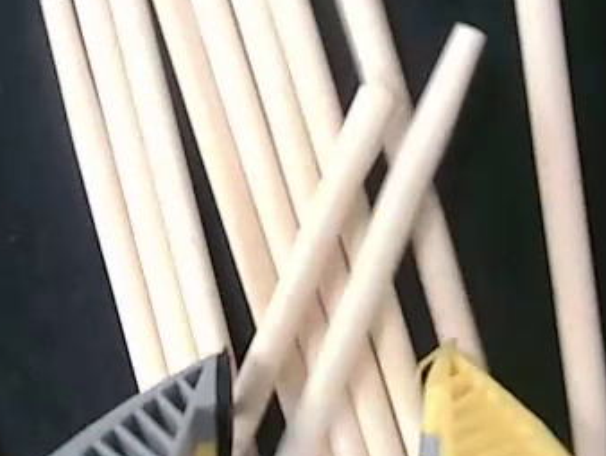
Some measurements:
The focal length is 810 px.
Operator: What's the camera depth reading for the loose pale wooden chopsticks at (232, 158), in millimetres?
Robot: 130 mm
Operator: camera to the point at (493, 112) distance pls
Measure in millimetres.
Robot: 122 mm
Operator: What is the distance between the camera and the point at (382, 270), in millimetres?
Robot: 126 mm
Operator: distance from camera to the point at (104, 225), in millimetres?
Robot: 135 mm
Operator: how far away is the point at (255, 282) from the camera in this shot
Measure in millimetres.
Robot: 132 mm
